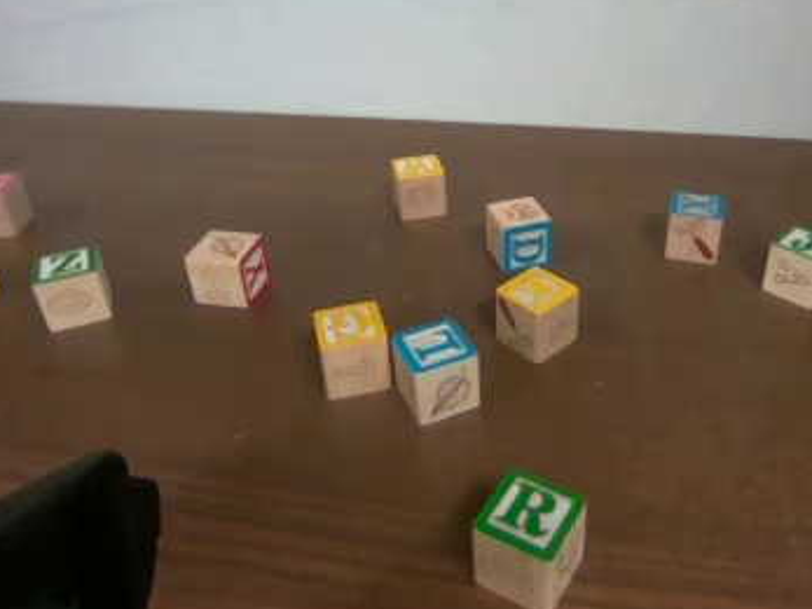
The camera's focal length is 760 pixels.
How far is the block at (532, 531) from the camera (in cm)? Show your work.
Physical size ≈ 4.1 cm
Endpoints: (501, 595), (555, 486)
Size in pixels = sqrt((555 - 501)^2 + (595 - 486)^2) = 122 px
Depth = focal length * physical size / size in pixels = 760 * 4.1 / 122 = 25.5 cm
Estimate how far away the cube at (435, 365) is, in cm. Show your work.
Physical size ≈ 4.1 cm
Endpoints: (424, 325), (450, 415)
Size in pixels = sqrt((450 - 424)^2 + (415 - 325)^2) = 94 px
Depth = focal length * physical size / size in pixels = 760 * 4.1 / 94 = 33.1 cm
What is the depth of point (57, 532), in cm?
7.4
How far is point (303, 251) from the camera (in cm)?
46.3
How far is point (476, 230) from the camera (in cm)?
48.5
